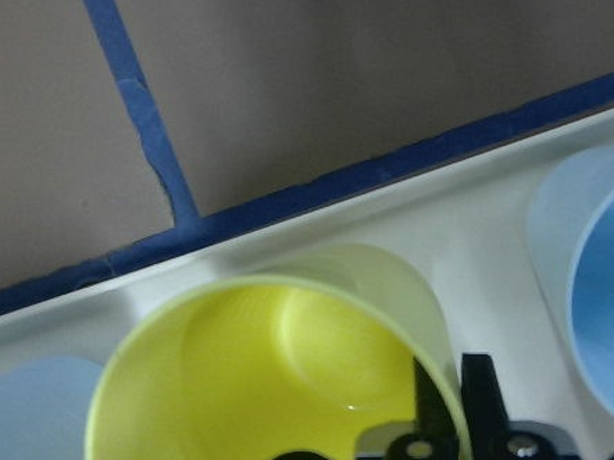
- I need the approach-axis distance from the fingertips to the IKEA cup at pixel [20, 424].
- 0.008 m
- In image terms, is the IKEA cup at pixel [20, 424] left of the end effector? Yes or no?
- yes
